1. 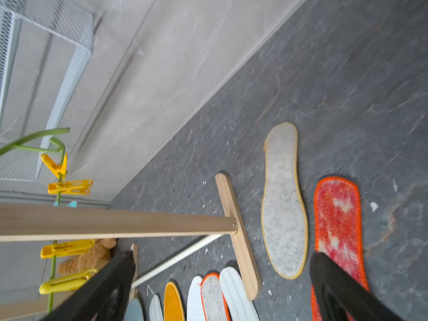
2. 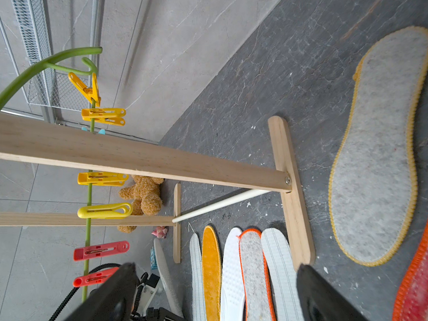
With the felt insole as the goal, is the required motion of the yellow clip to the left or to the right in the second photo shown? Right
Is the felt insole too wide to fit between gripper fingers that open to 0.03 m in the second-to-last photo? Yep
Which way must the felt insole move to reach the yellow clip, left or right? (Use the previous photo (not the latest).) Left
